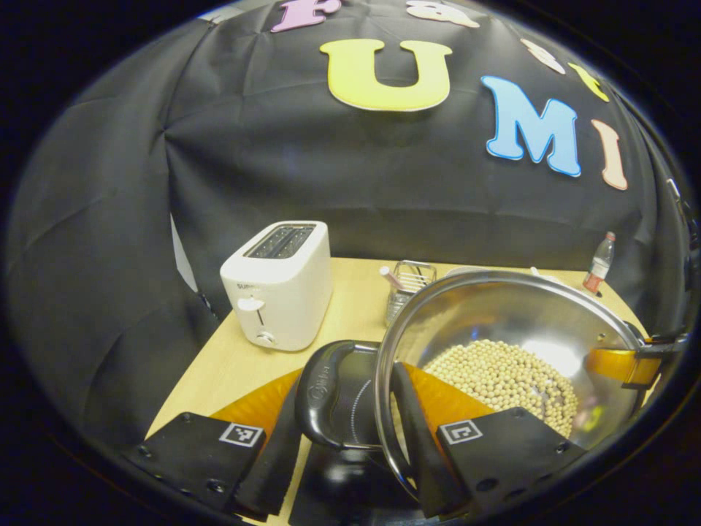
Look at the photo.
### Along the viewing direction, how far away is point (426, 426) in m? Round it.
0.06 meters

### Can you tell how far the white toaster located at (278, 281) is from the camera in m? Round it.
0.27 meters

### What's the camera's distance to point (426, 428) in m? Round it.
0.06 meters

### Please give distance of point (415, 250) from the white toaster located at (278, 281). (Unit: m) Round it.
0.40 meters

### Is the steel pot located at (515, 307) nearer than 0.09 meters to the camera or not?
no

